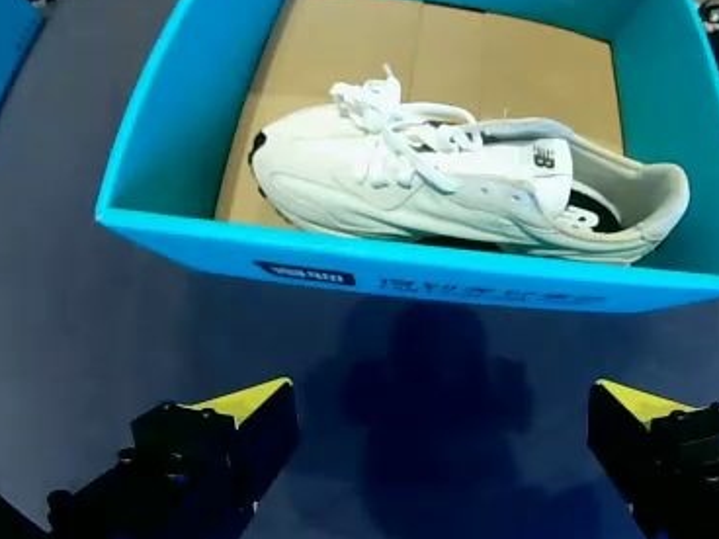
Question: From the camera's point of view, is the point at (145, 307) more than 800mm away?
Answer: No

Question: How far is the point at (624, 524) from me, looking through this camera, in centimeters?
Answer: It's about 26.4cm away.

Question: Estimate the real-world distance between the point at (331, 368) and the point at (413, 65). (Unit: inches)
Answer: 10.5in

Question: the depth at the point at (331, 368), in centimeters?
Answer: The depth is 30.2cm.

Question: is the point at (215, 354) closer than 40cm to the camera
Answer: Yes

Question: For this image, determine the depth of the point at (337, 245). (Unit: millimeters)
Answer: 173mm from the camera.

